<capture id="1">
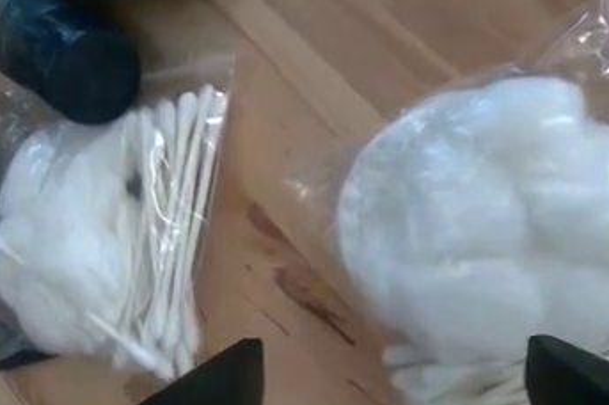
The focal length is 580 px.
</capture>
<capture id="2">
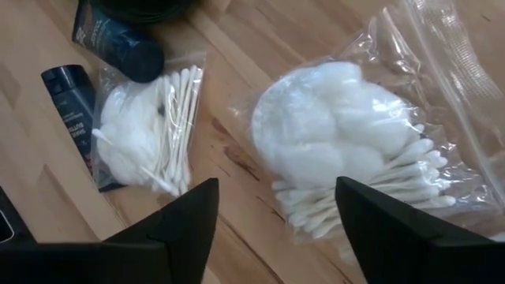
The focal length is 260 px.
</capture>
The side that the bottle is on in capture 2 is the left.
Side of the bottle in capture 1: left.
